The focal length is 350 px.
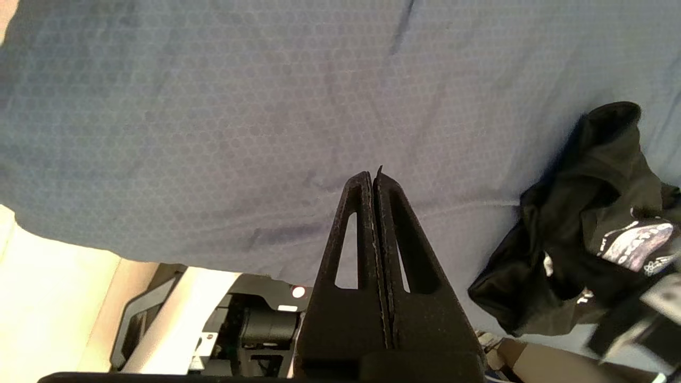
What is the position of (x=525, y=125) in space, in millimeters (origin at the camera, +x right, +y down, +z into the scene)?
(167, -65, 303)

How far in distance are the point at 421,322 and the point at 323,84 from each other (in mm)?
199

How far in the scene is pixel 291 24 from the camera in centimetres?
21.8

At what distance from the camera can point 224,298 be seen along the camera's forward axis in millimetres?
711

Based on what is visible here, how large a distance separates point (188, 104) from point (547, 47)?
28.1 cm

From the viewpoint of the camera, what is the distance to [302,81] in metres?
0.234

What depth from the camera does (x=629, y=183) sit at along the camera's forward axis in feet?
1.074

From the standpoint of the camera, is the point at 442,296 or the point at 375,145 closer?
the point at 442,296

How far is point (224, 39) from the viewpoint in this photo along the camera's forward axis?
21.0cm

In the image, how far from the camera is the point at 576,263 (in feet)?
1.128

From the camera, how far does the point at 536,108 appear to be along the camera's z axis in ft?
0.982

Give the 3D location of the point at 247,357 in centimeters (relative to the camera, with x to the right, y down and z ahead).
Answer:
(-19.0, 33.4, 72.1)

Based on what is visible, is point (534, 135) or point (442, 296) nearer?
point (442, 296)

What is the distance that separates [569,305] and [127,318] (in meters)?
0.717

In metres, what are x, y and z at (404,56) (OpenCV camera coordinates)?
(0.047, -0.100, 0.242)

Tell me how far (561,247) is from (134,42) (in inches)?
15.96

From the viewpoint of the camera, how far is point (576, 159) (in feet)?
1.063

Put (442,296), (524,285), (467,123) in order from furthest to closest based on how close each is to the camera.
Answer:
1. (524,285)
2. (467,123)
3. (442,296)

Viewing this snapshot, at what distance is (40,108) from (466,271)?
383 mm

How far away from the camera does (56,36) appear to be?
20.1cm

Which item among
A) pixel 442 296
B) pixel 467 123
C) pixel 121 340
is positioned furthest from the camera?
pixel 121 340

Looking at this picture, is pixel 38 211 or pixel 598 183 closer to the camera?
pixel 38 211

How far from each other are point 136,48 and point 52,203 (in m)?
0.126
